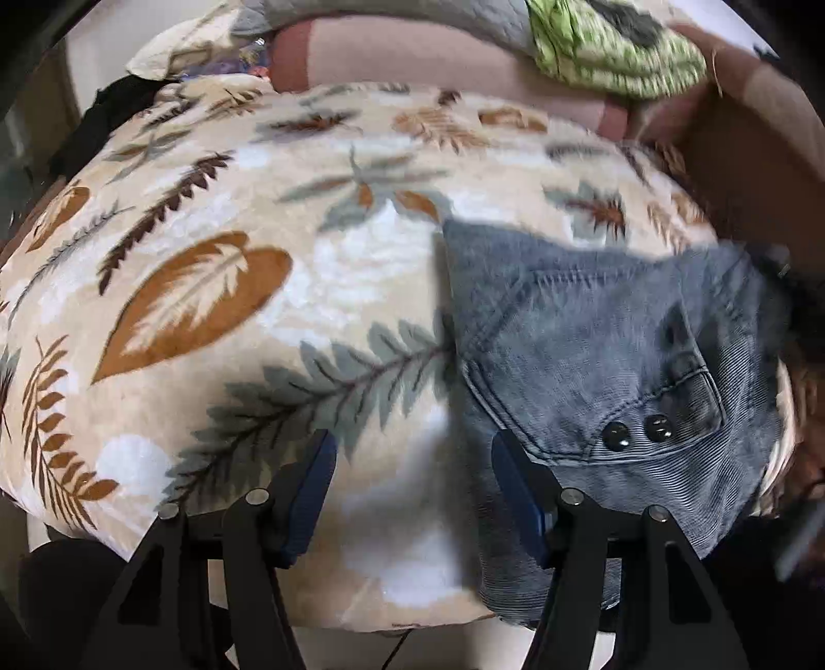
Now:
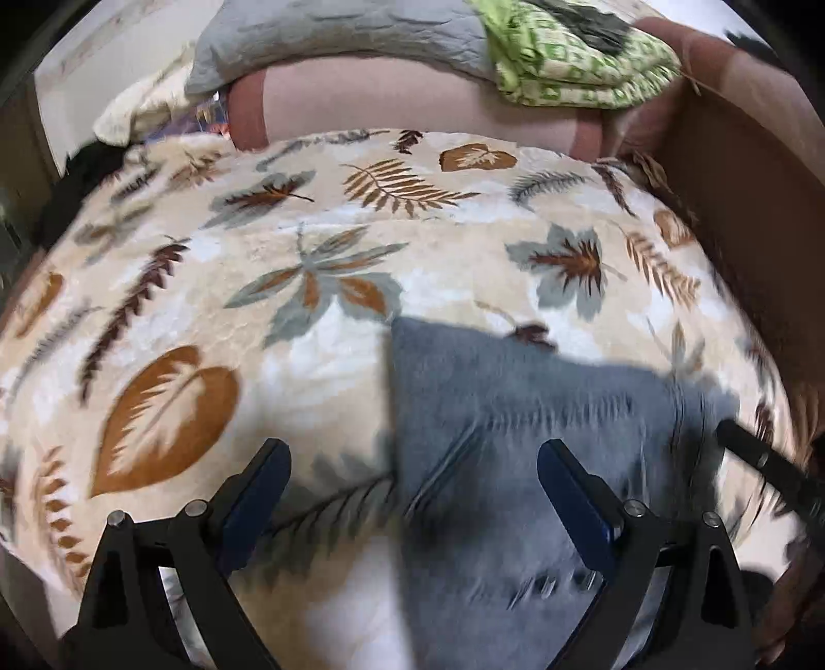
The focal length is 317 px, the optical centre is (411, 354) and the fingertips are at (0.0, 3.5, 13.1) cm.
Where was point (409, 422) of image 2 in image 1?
[462, 291]
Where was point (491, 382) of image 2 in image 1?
[533, 252]
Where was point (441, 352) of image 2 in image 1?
[488, 240]
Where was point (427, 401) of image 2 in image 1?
[477, 269]
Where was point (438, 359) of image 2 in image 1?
[485, 243]
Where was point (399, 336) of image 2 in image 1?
[450, 231]
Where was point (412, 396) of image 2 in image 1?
[463, 270]
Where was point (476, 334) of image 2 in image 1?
[520, 234]
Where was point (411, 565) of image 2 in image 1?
[470, 429]
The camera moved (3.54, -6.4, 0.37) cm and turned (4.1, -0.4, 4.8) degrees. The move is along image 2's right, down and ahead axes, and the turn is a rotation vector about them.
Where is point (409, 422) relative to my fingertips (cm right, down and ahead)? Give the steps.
In image 1: (462, 291)
Lens distortion: small
Without the rotation = (462, 291) rotated by (-4.1, 0.4, -4.8) degrees = (459, 310)
Parallax in y = 310 − 422 = -112 px
Pixels from centre = 310 − 354 = -44 px
Depth = (focal length × move down − pixels from centre × move ahead) ÷ parallax = (317 × (-6.4) − (-44) × 0.37) ÷ (-112) = (-2028.8 − (-16.28)) ÷ (-112) = -2012.52 ÷ (-112) = 18.0 cm
Right of the camera = (x − centre x) × depth ÷ focal length = (409 − 411) × 18.0 ÷ 317 = -0.1 cm
Down from the camera = (y − centre y) × depth ÷ focal length = (422 − 354) × 18.0 ÷ 317 = 3.9 cm
Offset = (right, down, depth) − fingertips = (-0.1, 3.9, 18.0) − (0.0, 3.5, 13.1) = (-0.1, 0.4, 4.9) cm
Between the fingers? no
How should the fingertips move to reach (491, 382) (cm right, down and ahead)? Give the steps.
In image 1: (533, 252)
Lens distortion: too large to triangulate
Estimated depth ≈ 17.6 cm
Right of the camera ≈ 4.6 cm
Down from the camera ≈ 1.6 cm
Offset = (right, down, depth) − fingertips = (4.6, 1.6, 17.6) − (0.0, 3.5, 13.1) = (4.6, -1.9, 4.5) cm
Between the fingers? no
